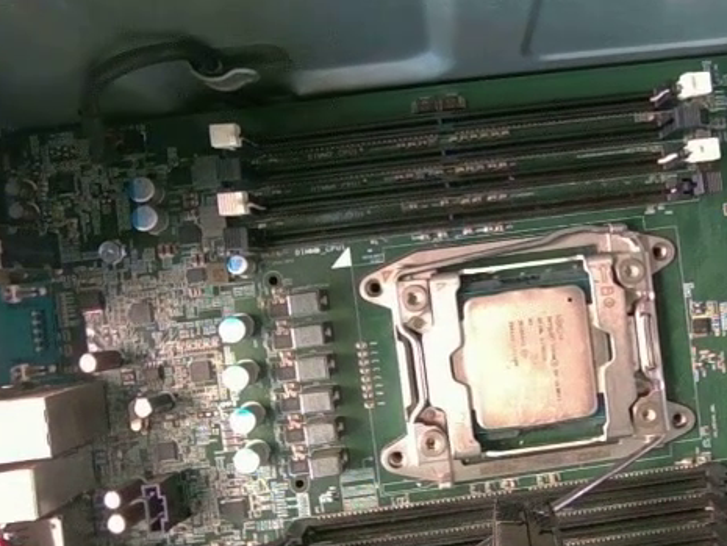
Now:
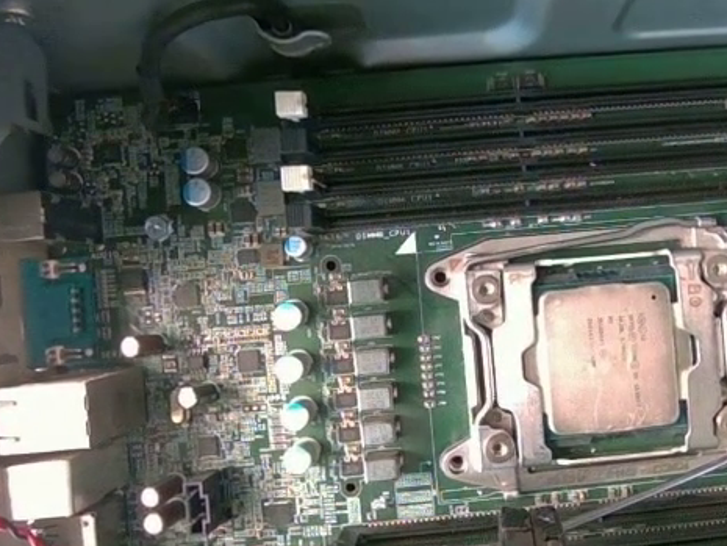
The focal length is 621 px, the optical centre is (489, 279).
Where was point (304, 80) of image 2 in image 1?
[243, 109]
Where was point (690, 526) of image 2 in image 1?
[612, 508]
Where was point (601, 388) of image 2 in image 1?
[524, 385]
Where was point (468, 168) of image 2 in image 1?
[396, 186]
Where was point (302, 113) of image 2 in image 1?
[236, 143]
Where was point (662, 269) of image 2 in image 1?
[578, 273]
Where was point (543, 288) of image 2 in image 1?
[468, 295]
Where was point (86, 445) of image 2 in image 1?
[48, 454]
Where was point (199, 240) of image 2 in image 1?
[150, 261]
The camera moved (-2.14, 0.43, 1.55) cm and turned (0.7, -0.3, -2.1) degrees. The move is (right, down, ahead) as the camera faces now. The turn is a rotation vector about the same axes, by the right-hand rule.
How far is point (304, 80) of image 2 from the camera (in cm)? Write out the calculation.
Match in image 1: (243, 109)
Lens distortion: small
Corrected for the turn = (243, 109) rotated by (-0.7, 0.3, 2.1) degrees = (254, 109)
Shift in x = 254 - 304 = -50 px
Pixels from centre = 254 - 489 = -235 px
Depth = (focal length * move right - pixels from centre * move ahead) / shift = (621 * (-2.14) - (-235) * 1.55) / (-50) = (-1328.94 - (-364.25)) / (-50) = -964.69 / (-50) = 19.3 cm
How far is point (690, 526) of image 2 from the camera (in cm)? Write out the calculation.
Match in image 1: (612, 508)
Lens distortion: small
Corrected for the turn = (612, 508) rotated by (-0.7, 0.3, 2.1) degrees = (607, 521)
Shift in x = 607 - 690 = -83 px
Pixels from centre = 607 - 489 = 118 px
Depth = (focal length * move right - pixels from centre * move ahead) / shift = (621 * (-2.14) - 118 * 1.55) / (-83) = (-1328.94 - 182.9) / (-83) = -1511.84 / (-83) = 18.2 cm
